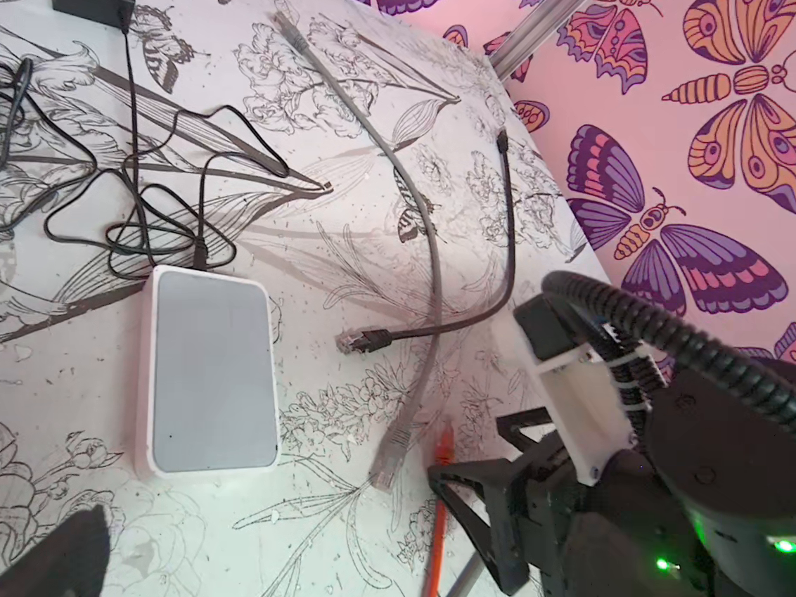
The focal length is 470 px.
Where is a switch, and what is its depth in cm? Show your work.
Pixel: (211, 370)
Edge pixels: (207, 272), (207, 476)
Apparent span = 476 - 272 = 204 px
Real span: about 10.2 cm
Depth = focal length * real span / apparent span = 470 * 10.2 / 204 = 23.5 cm
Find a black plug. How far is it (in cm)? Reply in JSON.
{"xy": [362, 341], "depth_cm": 33.5}
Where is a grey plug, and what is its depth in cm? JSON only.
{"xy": [389, 455], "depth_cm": 31.5}
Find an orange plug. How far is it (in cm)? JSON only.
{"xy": [444, 443], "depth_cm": 35.0}
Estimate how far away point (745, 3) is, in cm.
58.1
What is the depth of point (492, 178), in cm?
59.6
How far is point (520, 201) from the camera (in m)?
0.612
